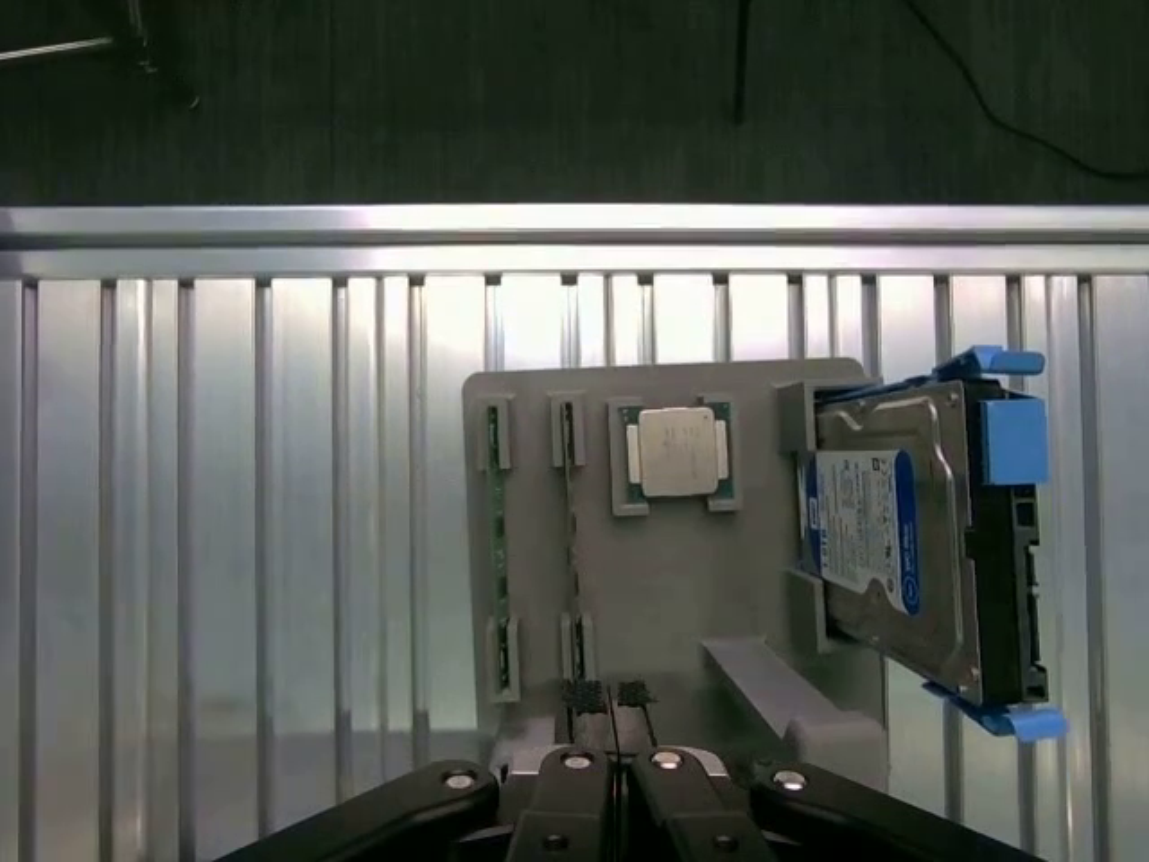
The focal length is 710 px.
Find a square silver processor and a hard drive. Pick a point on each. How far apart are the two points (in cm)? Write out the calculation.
Square silver processor: at (679, 458), depth: about 34.6 cm
Hard drive: at (923, 471), depth: about 23.7 cm
Offset in the image plane: about 6.6 cm
Depth offset = 34.6 - 23.7 = 10.9 cm
Distance = sqrt(offset in the image plane^2 + depth offset^2) = sqrt(6.6^2 + 10.9^2) = 12.7 cm
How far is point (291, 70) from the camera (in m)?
1.229
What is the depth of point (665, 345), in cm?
36.9
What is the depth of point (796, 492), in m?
0.361
